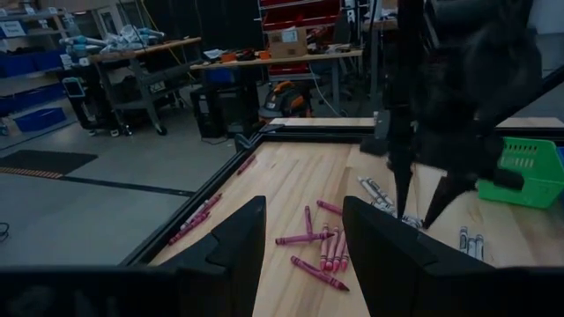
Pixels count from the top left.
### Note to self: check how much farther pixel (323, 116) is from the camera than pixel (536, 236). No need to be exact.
Just about 2.5 m.

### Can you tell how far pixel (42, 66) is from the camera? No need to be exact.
Looks like 4.6 m.

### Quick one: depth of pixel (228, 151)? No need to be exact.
I'd estimate 2.9 m.

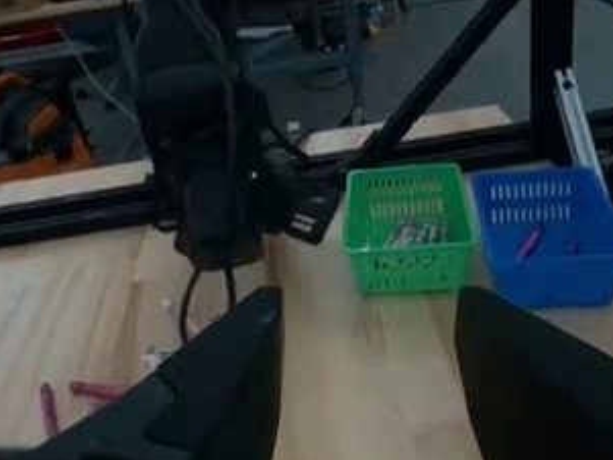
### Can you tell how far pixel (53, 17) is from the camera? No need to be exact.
Looks like 2.5 m.

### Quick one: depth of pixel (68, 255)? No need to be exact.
I'd estimate 0.7 m.

